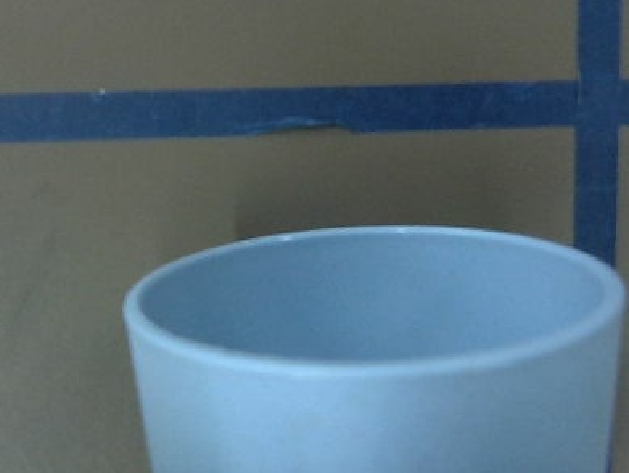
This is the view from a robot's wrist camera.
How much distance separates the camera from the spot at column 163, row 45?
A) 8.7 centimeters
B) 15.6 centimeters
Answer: B
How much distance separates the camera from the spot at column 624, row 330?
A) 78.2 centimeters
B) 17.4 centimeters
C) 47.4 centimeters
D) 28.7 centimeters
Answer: B
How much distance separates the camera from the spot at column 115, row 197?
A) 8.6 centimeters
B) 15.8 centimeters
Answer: B
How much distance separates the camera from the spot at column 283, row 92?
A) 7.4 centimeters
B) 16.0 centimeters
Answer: B
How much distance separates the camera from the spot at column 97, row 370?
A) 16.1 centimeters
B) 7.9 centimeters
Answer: A
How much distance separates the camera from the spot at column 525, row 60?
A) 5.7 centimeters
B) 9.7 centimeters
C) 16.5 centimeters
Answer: C
